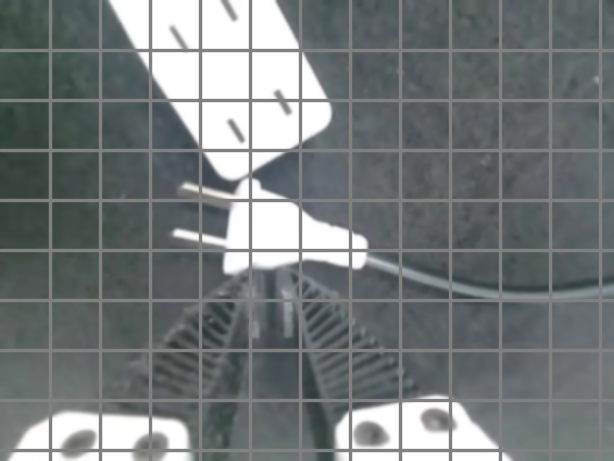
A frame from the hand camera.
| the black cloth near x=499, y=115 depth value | 12 cm |
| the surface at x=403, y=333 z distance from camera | 14 cm |
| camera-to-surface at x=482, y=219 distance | 13 cm |
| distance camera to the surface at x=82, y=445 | 7 cm |
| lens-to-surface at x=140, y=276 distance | 13 cm |
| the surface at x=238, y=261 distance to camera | 12 cm |
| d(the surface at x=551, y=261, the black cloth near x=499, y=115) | 5 cm |
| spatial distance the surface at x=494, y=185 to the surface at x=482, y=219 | 1 cm |
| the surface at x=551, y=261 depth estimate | 14 cm |
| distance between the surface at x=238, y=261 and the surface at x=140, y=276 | 3 cm |
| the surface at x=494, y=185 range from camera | 13 cm |
